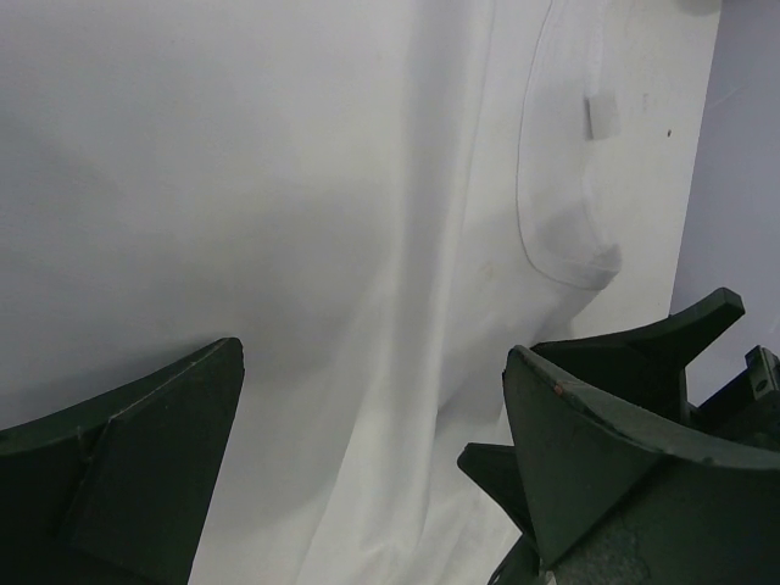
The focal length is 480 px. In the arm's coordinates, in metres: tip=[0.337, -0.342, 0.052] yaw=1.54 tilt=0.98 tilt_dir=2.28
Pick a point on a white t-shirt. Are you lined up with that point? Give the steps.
White t-shirt: at (310, 182)
Going straight down, the gripper lands at: (302, 326)
Error right in the picture ≈ 0.004 m
Error up in the picture ≈ 0.050 m
Picture right, in the arm's axes = (cos(yaw), sin(yaw)) = (cos(1.54), sin(1.54)) = (0.031, 1.000)
Picture up, in the arm's axes = (-sin(yaw), cos(yaw)) = (-1.000, 0.031)
Move = error right × picture right + error up × picture up = 0.004 × (0.031, 1.000) + 0.050 × (-1.000, 0.031) = (-0.050, 0.006) m
Goal = tip + move = (0.337, -0.342) + (-0.050, 0.006) = (0.287, -0.336) m
Length of the move = √((-0.050)² + 0.006²) = 0.050 m
Lined up (within 0.02 m)? 0.050 ≥ 0.02, so no
